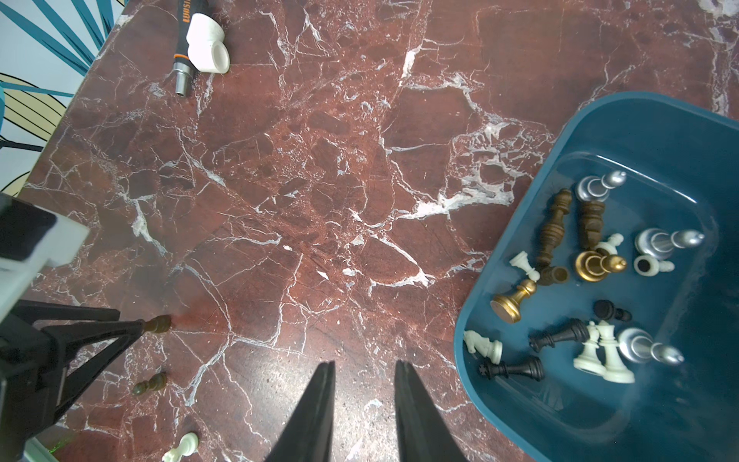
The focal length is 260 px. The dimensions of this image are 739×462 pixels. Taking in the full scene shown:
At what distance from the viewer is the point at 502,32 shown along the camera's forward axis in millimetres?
287

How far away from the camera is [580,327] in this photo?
211 mm

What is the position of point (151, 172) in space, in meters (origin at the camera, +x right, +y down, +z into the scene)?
(-0.275, -0.066, 0.339)

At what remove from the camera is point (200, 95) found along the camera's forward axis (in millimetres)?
347

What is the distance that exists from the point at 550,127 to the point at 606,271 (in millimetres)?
137

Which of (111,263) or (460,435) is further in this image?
(111,263)

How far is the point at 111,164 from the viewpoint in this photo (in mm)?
353

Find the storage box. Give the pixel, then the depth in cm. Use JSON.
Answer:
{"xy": [640, 120], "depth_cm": 20.2}

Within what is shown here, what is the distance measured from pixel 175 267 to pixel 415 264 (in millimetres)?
277

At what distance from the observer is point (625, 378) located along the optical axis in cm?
19.8

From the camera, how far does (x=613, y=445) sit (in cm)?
19.8

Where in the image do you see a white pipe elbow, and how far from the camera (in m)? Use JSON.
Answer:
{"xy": [208, 44], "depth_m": 0.316}

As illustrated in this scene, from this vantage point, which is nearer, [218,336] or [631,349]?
[631,349]

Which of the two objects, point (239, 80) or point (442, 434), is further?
point (239, 80)

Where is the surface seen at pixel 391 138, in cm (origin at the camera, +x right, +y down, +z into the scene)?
(3.2, -9.2, 28.8)

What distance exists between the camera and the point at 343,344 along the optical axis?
257 mm

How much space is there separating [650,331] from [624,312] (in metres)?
0.025

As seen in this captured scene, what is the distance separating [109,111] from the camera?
37.2 centimetres

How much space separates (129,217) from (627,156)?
0.545m
